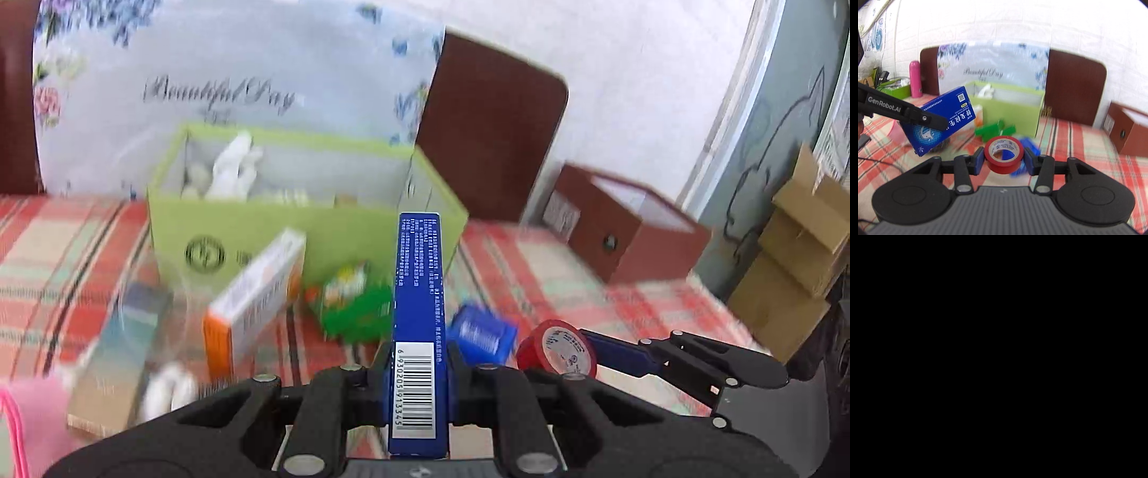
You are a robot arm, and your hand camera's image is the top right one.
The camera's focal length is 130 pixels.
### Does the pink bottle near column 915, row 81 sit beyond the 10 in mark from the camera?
yes

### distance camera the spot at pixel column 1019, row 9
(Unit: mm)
Roughly 371 mm.

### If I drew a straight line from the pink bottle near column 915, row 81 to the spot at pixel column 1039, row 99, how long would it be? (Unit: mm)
It comes to 599 mm.

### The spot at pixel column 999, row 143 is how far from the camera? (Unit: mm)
Depth: 138 mm.

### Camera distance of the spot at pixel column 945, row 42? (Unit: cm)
Around 52.1 cm.

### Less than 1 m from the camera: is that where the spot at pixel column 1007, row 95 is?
yes

